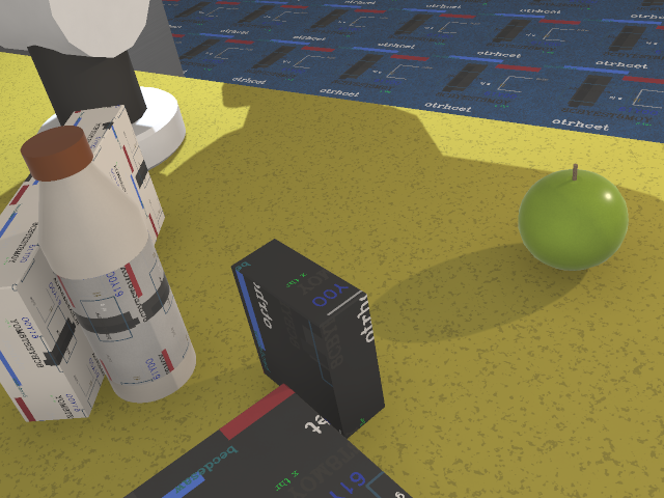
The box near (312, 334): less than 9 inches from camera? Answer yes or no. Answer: No.
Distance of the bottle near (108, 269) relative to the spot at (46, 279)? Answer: They're about 1.8 inches apart.
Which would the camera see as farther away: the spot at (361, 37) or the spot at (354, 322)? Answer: It would be the spot at (361, 37).
